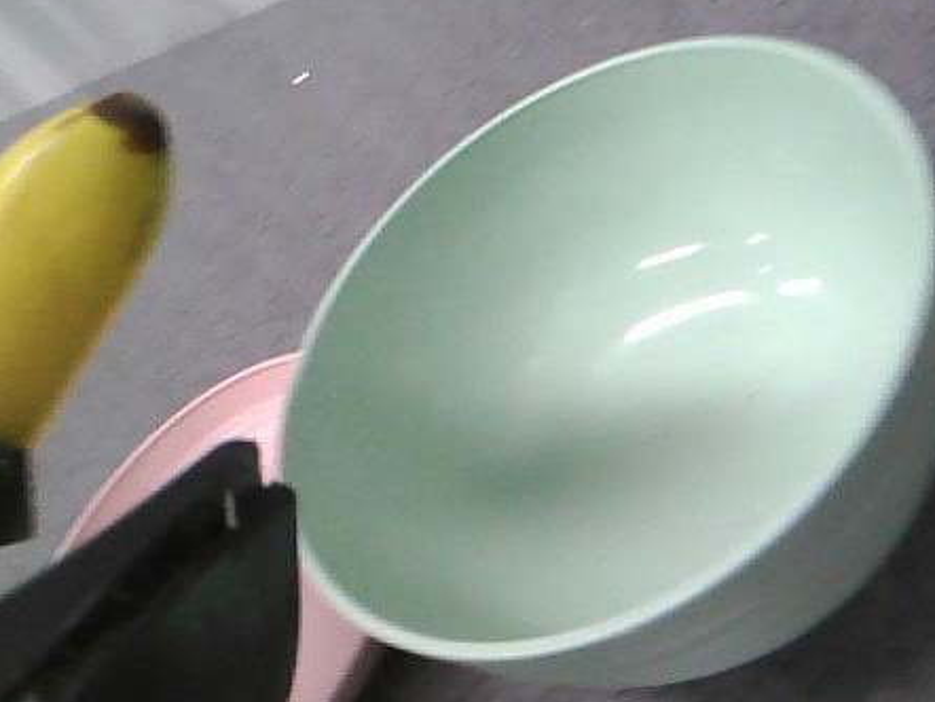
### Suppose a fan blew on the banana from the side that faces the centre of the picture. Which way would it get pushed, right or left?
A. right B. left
B

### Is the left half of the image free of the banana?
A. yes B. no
B

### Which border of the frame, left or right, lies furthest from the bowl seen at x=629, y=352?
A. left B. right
A

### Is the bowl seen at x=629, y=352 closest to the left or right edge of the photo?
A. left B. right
B

